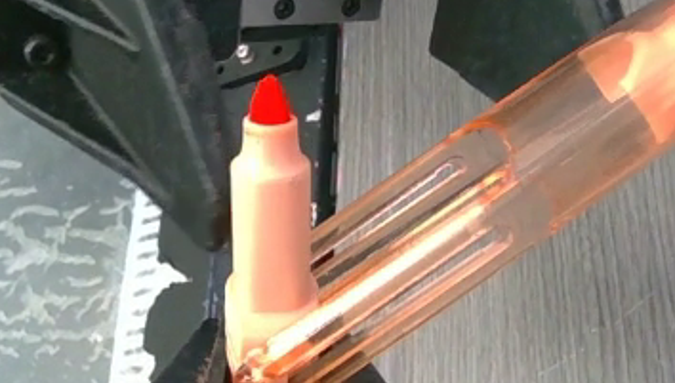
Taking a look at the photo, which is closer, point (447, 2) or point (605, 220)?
point (447, 2)

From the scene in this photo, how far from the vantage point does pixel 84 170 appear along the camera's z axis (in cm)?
51.8

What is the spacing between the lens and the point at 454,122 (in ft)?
1.276

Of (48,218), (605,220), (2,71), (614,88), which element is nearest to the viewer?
(614,88)

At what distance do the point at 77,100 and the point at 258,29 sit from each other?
6.5cm

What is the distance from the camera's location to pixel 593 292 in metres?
0.320

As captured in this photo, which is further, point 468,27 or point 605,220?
point 605,220

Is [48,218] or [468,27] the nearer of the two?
[468,27]

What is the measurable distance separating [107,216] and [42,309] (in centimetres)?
6.9

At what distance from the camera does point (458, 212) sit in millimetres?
103

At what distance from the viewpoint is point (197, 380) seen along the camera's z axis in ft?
0.364

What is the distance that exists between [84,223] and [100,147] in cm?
36.1

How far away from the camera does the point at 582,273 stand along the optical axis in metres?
0.326

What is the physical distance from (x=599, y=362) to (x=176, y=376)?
232mm

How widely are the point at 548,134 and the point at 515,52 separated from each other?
98 mm

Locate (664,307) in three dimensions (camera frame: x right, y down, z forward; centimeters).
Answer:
(11.9, 4.3, 30.5)

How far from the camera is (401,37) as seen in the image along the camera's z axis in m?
0.429

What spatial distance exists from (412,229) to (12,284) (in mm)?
462

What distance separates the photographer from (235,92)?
0.457 metres

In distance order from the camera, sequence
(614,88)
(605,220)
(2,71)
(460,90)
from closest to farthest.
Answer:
(614,88), (2,71), (605,220), (460,90)

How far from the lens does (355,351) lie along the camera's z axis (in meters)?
0.105

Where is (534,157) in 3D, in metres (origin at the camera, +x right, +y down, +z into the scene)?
(0.024, -0.004, 0.102)

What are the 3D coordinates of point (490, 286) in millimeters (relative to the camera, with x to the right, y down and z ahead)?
(63, 40, 345)
